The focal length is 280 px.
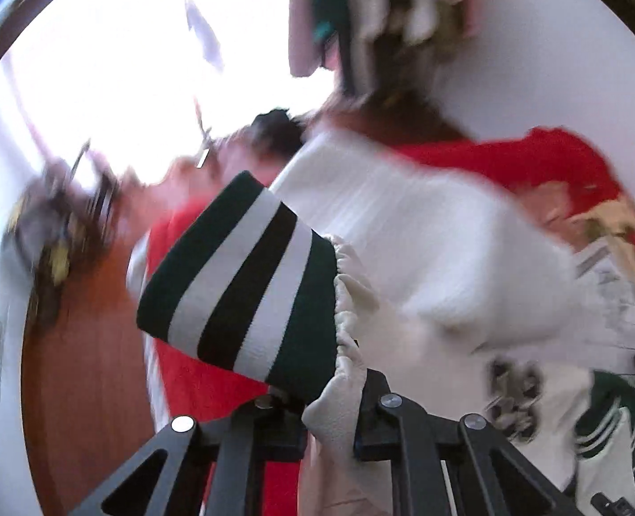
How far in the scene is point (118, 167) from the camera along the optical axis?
1.168 metres

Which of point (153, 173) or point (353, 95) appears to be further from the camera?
point (153, 173)

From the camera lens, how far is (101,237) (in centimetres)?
109.7

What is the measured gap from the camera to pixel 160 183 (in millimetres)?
1327

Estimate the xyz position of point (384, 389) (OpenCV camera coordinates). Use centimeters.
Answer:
(2.2, 4.4, 8.2)

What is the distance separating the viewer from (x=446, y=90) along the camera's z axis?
1.205 m

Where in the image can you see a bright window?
(123, 85)

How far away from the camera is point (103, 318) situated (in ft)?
2.798

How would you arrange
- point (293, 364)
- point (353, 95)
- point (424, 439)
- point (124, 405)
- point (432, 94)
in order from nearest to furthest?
1. point (424, 439)
2. point (293, 364)
3. point (124, 405)
4. point (353, 95)
5. point (432, 94)

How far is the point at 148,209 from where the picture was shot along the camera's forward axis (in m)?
1.210

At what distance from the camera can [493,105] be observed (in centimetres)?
96.8

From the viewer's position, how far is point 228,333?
0.073m

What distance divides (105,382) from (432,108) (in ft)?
6.883

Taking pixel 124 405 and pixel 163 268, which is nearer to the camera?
pixel 163 268

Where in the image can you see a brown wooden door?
(83, 375)

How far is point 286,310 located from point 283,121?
128.9 cm

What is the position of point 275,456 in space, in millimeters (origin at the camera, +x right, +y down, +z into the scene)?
(-13, 57, 63)

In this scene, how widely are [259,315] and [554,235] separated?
524mm

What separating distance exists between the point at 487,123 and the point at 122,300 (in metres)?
1.854
